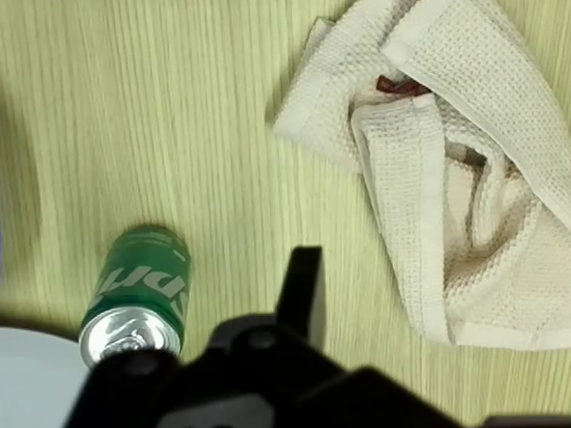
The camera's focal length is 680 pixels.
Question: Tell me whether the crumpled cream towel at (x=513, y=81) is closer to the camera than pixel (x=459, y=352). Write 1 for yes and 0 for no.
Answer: 1

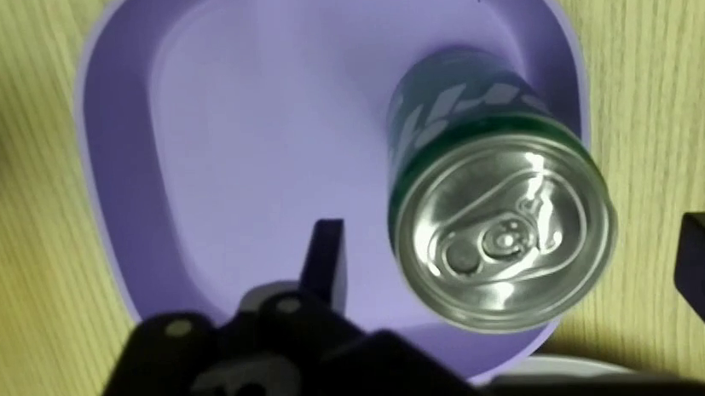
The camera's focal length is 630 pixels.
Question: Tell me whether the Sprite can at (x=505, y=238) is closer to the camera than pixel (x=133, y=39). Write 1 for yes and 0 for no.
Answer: 1

